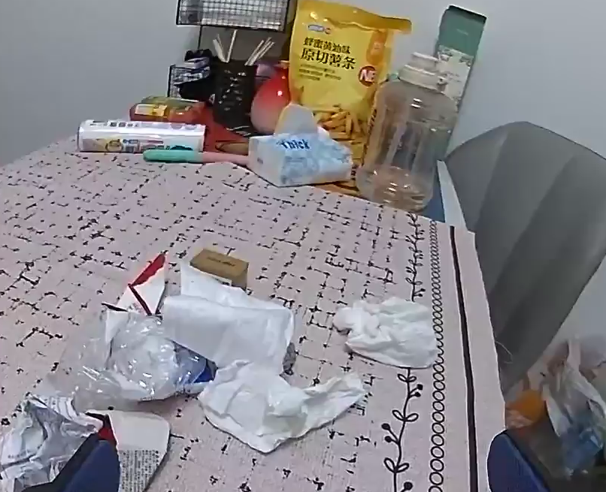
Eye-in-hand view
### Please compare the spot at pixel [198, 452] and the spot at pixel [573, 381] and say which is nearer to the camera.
spot at pixel [198, 452]

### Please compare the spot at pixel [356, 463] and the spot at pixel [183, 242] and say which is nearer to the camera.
spot at pixel [356, 463]

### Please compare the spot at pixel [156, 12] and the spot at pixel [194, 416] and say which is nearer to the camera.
spot at pixel [194, 416]

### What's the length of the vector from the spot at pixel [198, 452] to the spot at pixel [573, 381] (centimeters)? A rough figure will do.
104

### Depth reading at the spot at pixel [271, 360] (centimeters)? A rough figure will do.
27

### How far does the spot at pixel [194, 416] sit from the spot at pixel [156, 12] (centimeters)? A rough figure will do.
114

